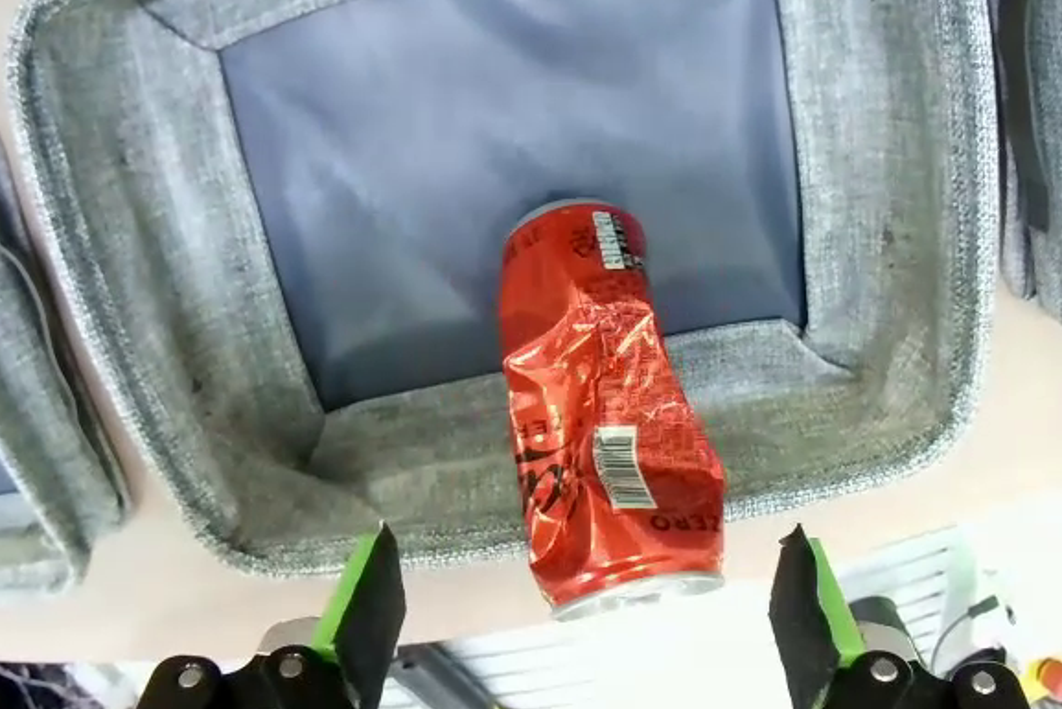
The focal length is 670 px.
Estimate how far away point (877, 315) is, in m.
0.25
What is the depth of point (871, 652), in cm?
9.5
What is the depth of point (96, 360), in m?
0.18
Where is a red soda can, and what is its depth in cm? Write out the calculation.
Position in the image: (617, 463)
Edges: (510, 417), (681, 391)
Size in the image = sqrt((681 - 510)^2 + (417 - 391)^2) = 173 px
Physical size ≈ 5.1 cm
Distance = focal length * physical size / size in the image = 670 * 5.1 / 173 = 19.8 cm
